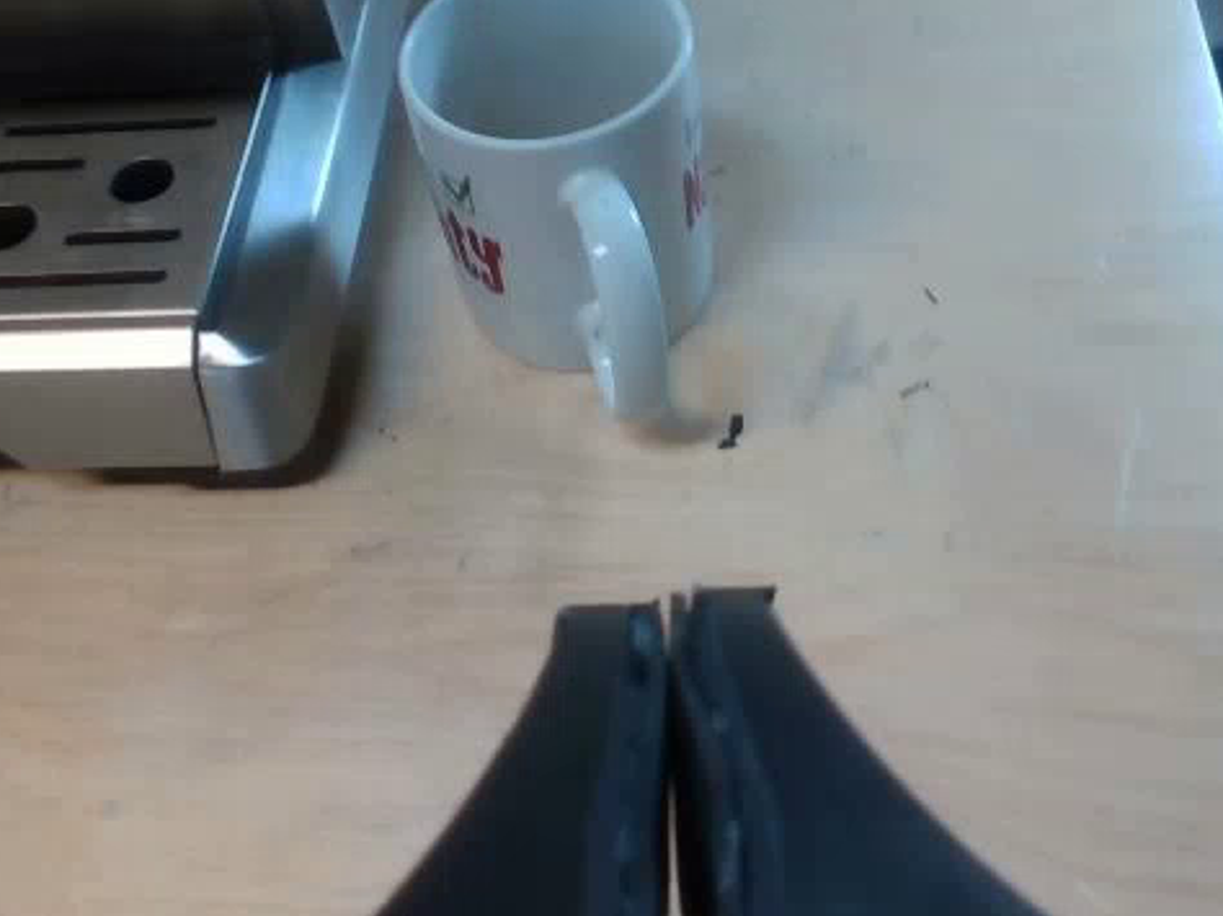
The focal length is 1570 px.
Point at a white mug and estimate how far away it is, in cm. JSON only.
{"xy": [550, 158], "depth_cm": 41.1}
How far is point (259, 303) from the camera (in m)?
0.440
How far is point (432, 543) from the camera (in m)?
0.447
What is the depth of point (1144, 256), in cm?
49.1
